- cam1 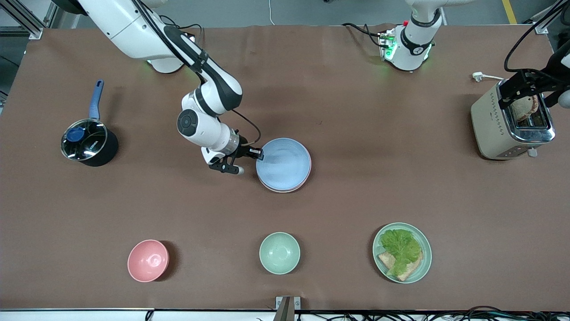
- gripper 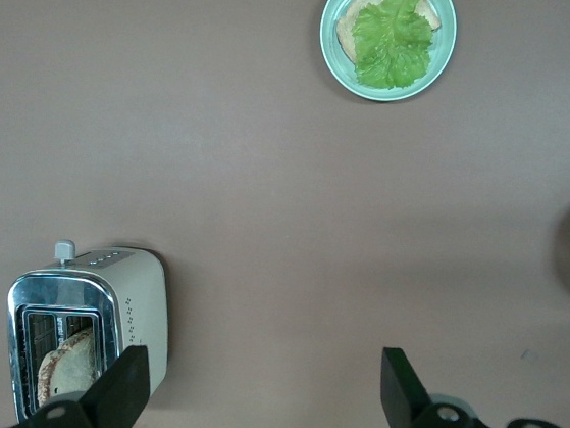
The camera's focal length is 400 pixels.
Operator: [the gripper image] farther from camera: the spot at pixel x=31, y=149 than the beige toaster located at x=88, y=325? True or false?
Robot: true
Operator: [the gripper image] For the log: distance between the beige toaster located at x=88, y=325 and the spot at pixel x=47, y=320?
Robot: 2.2 in
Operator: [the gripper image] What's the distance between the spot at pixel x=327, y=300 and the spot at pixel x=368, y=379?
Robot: 6.2 in
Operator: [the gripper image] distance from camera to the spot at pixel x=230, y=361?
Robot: 27.2 in
